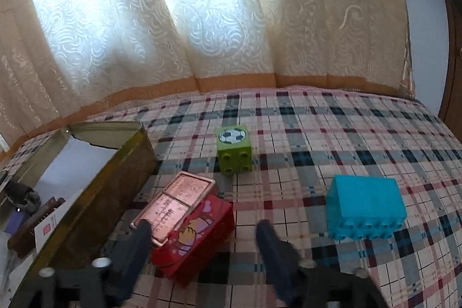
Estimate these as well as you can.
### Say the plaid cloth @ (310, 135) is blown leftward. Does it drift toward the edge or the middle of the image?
the middle

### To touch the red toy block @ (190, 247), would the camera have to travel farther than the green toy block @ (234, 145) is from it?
no

